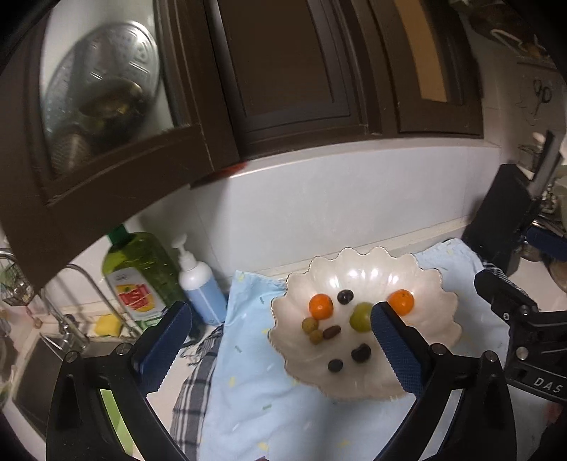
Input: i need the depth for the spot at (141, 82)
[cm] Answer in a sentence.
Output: The distance between the camera and the spot at (141, 82) comes out to 20.4 cm.
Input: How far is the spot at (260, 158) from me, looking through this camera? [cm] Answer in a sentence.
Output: The camera is separated from the spot at (260, 158) by 36.1 cm.
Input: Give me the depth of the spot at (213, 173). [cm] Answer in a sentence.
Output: From the lens, the spot at (213, 173) is about 33.9 cm away.
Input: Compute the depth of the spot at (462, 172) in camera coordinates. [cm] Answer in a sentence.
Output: Along the camera's viewing axis, the spot at (462, 172) is 35.6 cm out.
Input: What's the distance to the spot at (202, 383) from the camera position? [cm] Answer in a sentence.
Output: The scene depth at the spot at (202, 383) is 27.3 cm.
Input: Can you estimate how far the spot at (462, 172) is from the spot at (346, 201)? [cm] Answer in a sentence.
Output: The straight-line distance between the spot at (346, 201) and the spot at (462, 172) is 31.9 cm.
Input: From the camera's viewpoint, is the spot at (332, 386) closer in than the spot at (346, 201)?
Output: yes
